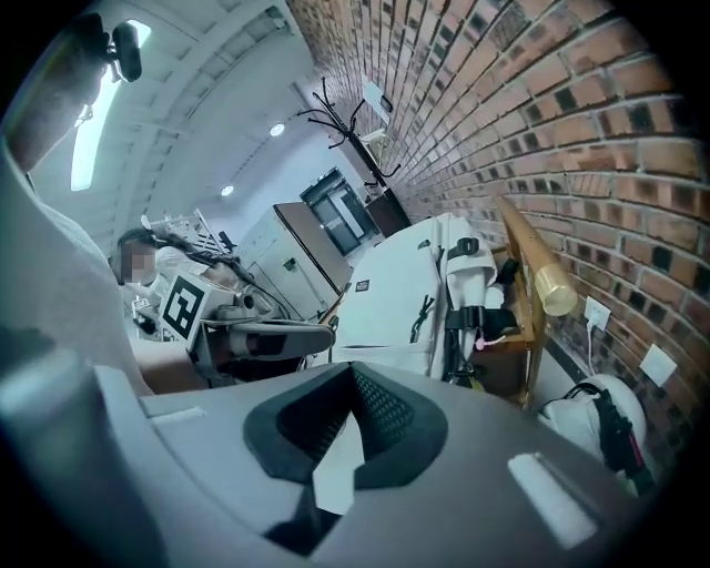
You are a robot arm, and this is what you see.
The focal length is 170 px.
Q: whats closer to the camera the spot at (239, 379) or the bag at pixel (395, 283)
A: spot at (239, 379)
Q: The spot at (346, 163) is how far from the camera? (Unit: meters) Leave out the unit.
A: 4.48
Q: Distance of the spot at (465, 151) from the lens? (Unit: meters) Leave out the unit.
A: 0.49
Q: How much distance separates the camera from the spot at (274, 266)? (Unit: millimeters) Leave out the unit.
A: 2567
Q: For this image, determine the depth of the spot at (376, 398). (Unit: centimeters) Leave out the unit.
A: 8
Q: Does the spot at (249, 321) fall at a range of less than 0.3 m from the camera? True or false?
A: True.
